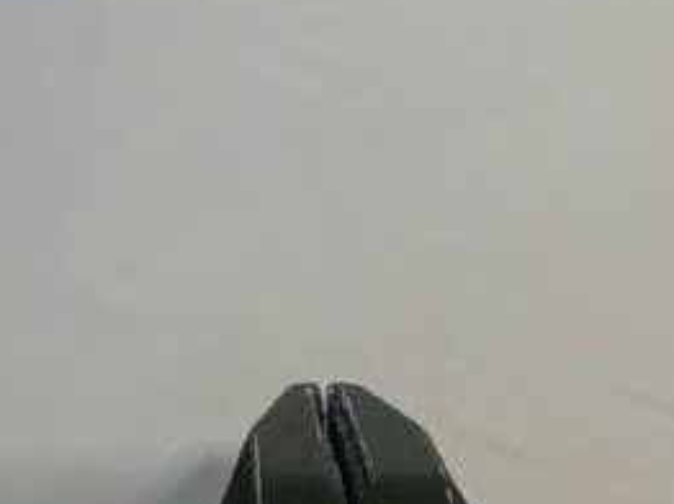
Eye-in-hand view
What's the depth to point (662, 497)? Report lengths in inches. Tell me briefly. Along the camera's viewing axis, point (662, 497) is 4.8 inches out.
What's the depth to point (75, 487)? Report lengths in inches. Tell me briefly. Along the camera's viewing axis, point (75, 487) is 4.8 inches out.
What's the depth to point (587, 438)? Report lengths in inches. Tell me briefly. Along the camera's viewing axis, point (587, 438) is 5.0 inches out.
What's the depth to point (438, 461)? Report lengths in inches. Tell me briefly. Along the camera's viewing axis, point (438, 461) is 3.4 inches out.
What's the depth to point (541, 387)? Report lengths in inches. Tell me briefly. Along the camera's viewing axis, point (541, 387) is 5.2 inches out.
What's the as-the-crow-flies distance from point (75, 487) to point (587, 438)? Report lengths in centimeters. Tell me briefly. From point (75, 487) to point (587, 438) it is 6.2 centimeters.
